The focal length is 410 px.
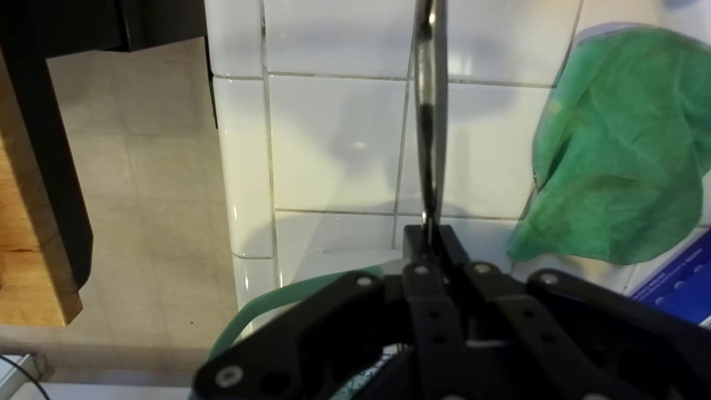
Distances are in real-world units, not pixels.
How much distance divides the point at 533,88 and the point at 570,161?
6.2cm

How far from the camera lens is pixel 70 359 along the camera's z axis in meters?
1.76

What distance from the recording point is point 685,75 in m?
0.29

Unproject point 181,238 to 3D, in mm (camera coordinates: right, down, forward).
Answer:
(-641, 127, 1475)

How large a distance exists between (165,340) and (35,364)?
1.888 feet

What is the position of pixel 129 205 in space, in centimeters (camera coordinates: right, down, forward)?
(-79.7, 1.0, 141.7)

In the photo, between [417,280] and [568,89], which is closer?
[417,280]

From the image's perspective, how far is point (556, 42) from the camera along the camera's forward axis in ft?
0.94

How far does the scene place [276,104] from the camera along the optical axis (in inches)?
12.04

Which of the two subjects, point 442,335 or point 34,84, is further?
point 34,84

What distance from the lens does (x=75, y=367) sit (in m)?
1.78

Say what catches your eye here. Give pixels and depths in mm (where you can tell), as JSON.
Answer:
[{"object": "thin shiny metal utensil", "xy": [431, 100]}, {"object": "green cloth", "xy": [622, 156], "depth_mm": 308}]

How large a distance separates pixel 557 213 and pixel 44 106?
1.604 feet

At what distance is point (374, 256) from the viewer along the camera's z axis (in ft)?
1.20

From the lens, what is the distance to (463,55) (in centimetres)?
29.1

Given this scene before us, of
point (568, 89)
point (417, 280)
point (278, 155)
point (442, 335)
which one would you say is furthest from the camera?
point (278, 155)

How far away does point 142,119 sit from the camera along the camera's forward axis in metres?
1.27

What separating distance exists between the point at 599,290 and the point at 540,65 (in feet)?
0.74
